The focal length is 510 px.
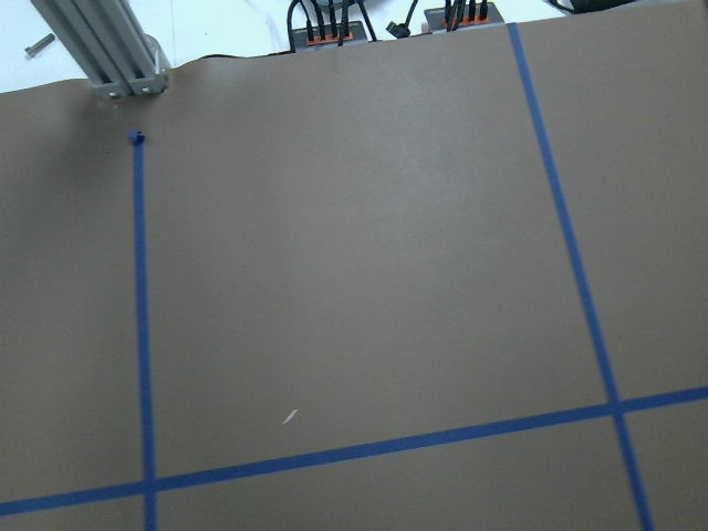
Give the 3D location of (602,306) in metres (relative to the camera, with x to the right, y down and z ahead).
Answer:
(0.222, 0.039, 0.460)

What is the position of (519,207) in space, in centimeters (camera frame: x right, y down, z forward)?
(15.7, -5.4, 48.9)

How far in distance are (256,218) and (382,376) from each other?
0.189 meters

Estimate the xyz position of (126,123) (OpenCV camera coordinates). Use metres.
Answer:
(-0.231, -0.142, 0.518)

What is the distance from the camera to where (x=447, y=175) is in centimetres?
50.0

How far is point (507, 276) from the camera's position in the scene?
0.469 meters

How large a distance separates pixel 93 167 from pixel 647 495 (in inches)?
22.76

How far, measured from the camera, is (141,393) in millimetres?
441

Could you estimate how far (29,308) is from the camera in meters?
0.464

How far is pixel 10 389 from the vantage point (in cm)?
44.3

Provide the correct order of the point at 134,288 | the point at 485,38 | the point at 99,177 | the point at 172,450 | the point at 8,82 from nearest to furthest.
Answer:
the point at 172,450, the point at 134,288, the point at 99,177, the point at 485,38, the point at 8,82

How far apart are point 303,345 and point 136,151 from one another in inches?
10.19

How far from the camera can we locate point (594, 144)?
50.8cm

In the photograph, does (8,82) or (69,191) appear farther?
(8,82)

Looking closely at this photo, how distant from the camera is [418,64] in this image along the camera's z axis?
0.537 metres

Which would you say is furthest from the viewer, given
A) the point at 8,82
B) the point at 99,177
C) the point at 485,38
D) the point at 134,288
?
the point at 8,82

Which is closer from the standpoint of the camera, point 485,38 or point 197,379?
point 197,379

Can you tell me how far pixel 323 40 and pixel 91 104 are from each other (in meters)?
0.279

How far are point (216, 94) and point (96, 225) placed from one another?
17.7cm

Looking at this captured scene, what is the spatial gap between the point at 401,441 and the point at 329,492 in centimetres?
7.1

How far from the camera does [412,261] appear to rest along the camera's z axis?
474 mm

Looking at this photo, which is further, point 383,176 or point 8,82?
point 8,82

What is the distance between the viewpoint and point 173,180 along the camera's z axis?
50.0 cm
